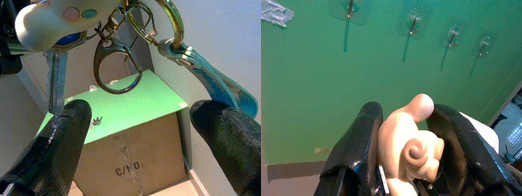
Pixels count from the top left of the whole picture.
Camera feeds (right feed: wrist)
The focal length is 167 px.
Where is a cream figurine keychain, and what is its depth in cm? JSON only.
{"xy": [410, 142], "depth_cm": 6.9}
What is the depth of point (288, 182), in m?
0.374
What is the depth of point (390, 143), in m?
0.073
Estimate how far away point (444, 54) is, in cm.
33.8
